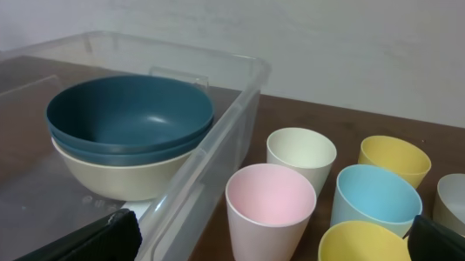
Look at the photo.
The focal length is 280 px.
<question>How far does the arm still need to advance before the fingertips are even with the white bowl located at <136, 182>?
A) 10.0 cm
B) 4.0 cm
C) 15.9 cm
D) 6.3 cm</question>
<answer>C)</answer>
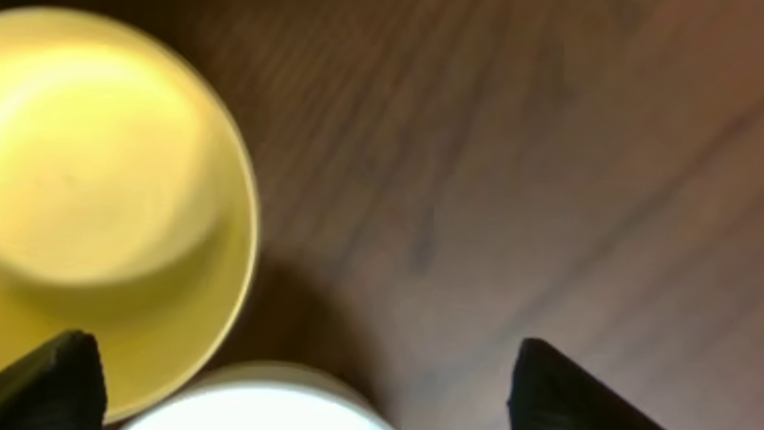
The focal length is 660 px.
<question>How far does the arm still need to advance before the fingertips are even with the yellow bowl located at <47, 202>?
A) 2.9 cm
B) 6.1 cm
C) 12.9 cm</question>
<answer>C)</answer>
